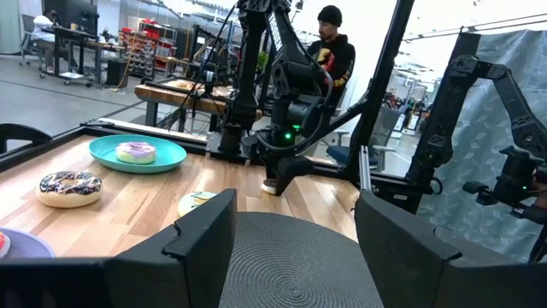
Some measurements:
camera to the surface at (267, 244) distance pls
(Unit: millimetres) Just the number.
429
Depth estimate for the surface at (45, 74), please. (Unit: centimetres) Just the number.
436.0
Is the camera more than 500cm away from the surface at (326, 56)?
No
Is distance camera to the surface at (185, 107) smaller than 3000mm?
Yes
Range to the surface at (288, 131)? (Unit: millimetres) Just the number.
544
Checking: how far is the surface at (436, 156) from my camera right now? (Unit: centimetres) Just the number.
77.5
